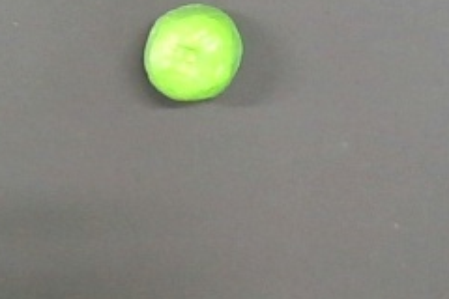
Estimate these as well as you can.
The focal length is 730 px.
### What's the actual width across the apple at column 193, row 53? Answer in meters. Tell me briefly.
The span of the apple at column 193, row 53 from edge to edge is 0.072m.

